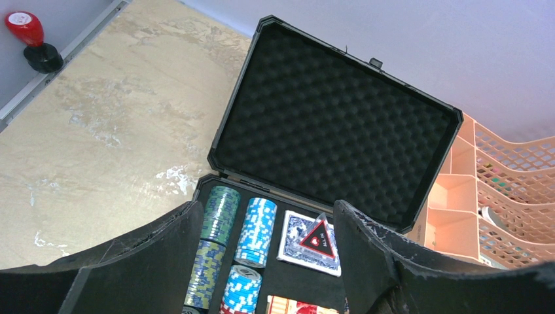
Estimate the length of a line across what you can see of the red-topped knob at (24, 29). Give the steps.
True size ≈ 3.7 cm
Opposite edges: (17, 37), (36, 18)
Apparent size = √((36 − 17)² + (37 − 18)²) = 27 px
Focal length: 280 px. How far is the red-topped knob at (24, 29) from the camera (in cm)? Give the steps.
Depth = focal length × true size ÷ apparent size = 280 × 3.7 ÷ 27 = 38.4 cm
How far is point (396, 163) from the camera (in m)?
0.438
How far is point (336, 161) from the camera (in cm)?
42.0
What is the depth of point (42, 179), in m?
0.338
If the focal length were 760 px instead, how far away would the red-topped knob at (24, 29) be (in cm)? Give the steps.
Depth = focal length × true size ÷ apparent size = 760 × 3.7 ÷ 27 = 104.1 cm
